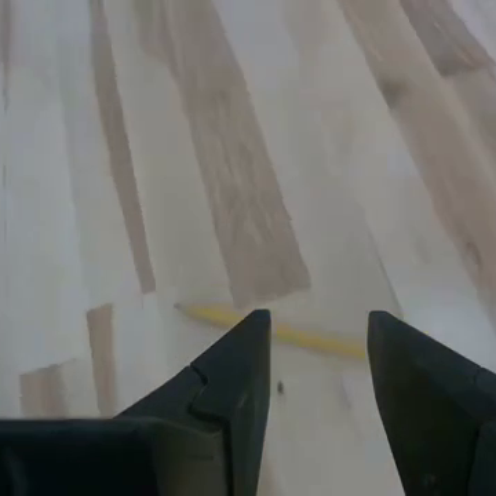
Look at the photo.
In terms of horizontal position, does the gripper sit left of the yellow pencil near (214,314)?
no
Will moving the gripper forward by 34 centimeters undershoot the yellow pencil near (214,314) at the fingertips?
no
